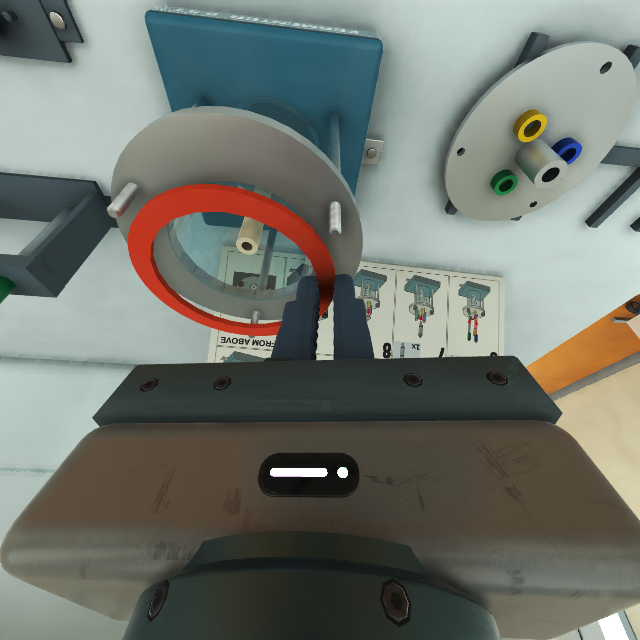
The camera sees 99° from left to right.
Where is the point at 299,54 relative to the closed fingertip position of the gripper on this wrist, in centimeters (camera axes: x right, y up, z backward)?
(-1.9, 17.6, -3.6)

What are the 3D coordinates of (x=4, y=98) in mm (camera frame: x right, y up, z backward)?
(-293, 206, -254)

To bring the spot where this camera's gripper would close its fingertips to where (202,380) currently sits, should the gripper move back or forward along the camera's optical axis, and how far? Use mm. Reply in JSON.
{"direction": "back", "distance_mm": 88}

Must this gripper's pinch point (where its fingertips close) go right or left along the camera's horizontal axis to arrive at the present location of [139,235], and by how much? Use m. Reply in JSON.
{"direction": "left", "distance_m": 0.093}

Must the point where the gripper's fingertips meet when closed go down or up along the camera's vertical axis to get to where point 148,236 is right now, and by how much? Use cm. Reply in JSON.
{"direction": "up", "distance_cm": 2.3}

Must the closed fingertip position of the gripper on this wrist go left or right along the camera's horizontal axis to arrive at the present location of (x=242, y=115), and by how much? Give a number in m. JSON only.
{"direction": "left", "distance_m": 0.037}

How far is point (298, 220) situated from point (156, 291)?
0.10 metres

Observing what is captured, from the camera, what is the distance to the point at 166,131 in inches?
4.81

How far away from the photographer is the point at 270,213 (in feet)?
0.40

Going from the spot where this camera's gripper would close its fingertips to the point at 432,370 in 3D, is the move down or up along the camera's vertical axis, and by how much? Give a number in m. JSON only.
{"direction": "down", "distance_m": 0.031}

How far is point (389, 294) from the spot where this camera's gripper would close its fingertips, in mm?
251

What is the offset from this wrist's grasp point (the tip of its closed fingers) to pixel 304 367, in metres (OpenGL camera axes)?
(-0.008, -0.031, 0.086)

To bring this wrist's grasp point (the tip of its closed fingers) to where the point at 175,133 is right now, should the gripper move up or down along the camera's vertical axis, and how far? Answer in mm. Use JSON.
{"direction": "up", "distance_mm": 66}

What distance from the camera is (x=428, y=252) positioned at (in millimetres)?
386

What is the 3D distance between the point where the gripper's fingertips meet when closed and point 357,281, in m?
0.24

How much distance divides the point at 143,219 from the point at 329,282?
0.314 feet

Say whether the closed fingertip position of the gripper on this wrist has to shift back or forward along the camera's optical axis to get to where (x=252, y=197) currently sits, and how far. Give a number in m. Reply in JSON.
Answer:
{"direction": "back", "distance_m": 0.047}

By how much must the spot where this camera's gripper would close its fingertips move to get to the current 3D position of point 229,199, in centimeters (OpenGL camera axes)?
(-4.3, 3.4, 4.6)

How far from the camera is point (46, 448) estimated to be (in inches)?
22.68

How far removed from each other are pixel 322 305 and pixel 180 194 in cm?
9.5
